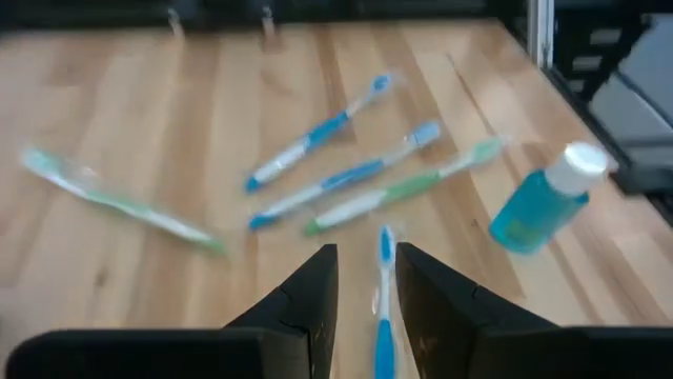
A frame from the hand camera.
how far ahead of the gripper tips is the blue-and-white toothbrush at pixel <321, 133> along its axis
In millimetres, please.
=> 206 millimetres
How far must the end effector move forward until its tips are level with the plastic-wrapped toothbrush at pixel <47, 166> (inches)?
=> 6.4 inches
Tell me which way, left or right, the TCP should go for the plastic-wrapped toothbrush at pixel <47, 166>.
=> Left
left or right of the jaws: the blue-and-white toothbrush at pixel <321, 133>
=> Left
